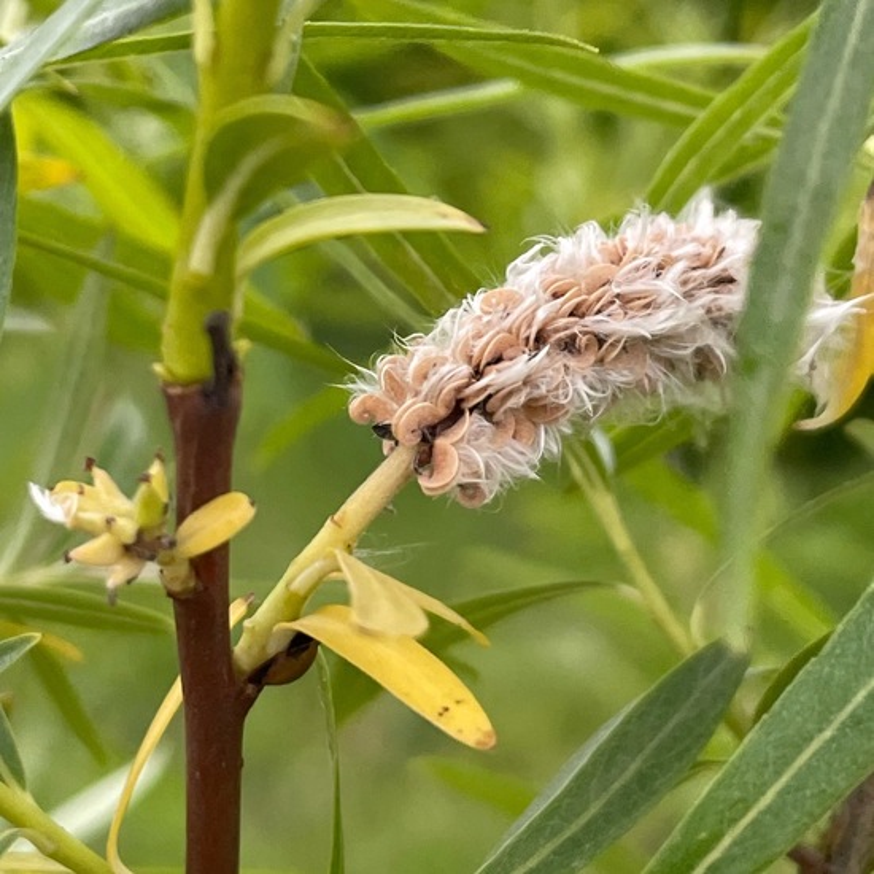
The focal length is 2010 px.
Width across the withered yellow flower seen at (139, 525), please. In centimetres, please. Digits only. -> 0.9
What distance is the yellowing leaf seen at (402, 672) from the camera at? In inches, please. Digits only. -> 5.0
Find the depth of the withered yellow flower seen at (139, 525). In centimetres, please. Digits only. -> 12.3
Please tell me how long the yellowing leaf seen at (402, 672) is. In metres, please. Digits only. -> 0.014
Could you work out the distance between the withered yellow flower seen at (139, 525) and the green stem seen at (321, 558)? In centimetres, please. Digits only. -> 1.3
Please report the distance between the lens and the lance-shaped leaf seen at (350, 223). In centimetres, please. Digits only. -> 11.6
